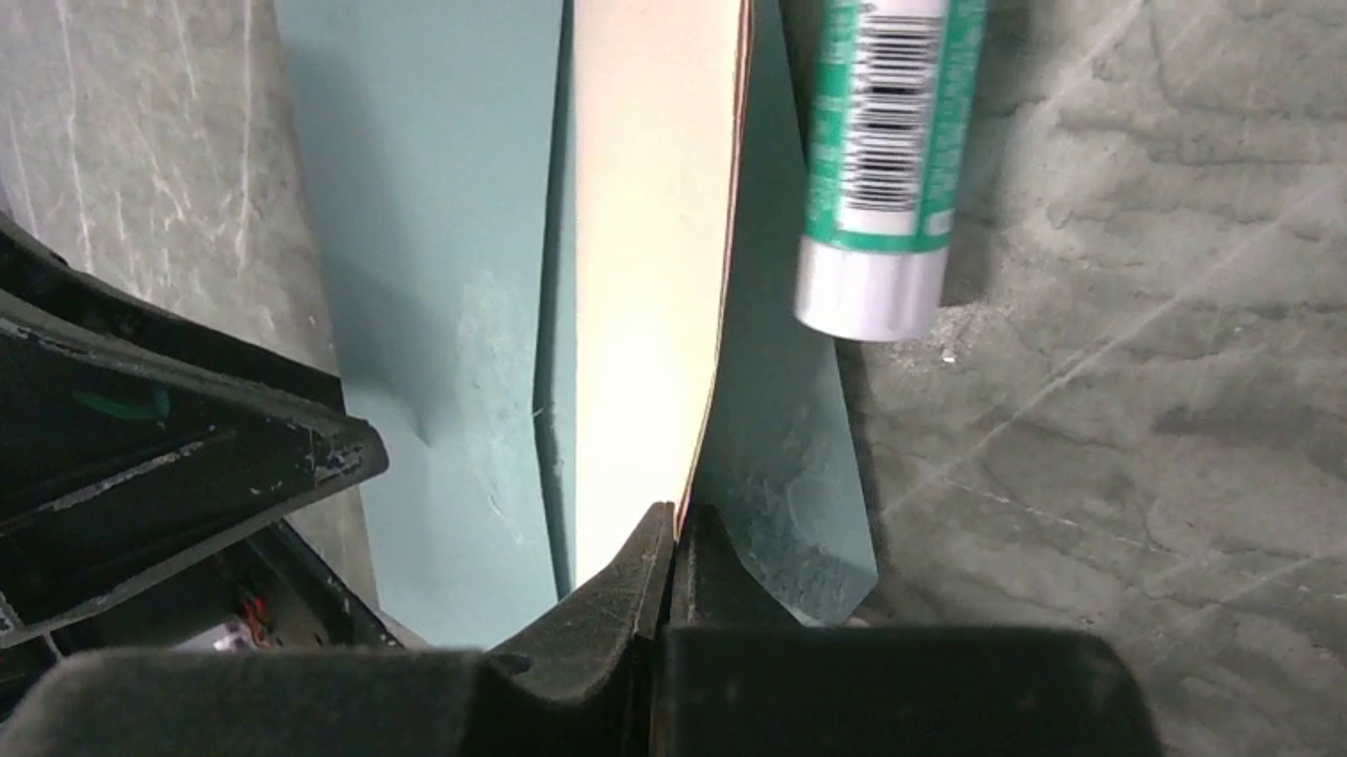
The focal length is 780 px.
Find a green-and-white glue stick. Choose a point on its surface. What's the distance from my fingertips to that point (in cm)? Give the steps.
Where the fingertips would meet: at (686, 521), depth: about 14.9 cm
Green-and-white glue stick: at (882, 161), depth: about 9.7 cm
Ahead = object depth - fingertip depth = 9.7 - 14.9 = -5.2 cm
Right of the fingertips: about 2.7 cm
Down from the fingertips: about -5.2 cm
Straight-line distance = sqrt(ahead^2 + right^2 + down^2) = sqrt((-5.2)^2 + 2.7^2 + (-5.2)^2) = 7.8 cm
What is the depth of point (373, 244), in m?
0.203
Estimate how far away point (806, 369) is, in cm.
12.8
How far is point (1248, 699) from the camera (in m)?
0.104
